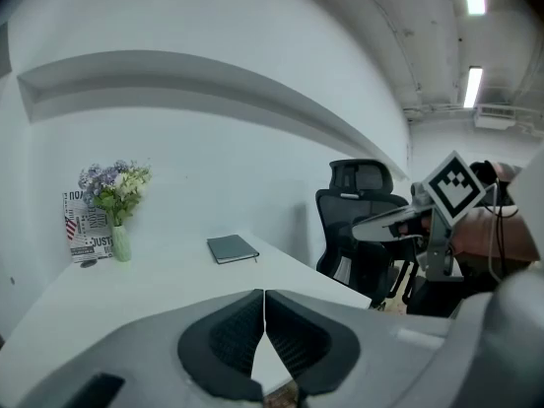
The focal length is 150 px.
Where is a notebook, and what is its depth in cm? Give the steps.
Position in the image: (232, 250)
Opposite edges: (211, 251), (250, 246)
Apparent size = sqrt((250 - 211)**2 + (251 - 246)**2) = 39 px
True size ~ 15.0 cm
Depth = focal length * true size / apparent size = 150 * 15.0 / 39 = 57.7 cm
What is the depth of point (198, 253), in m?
0.520
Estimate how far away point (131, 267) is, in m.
0.373
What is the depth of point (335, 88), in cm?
75.2
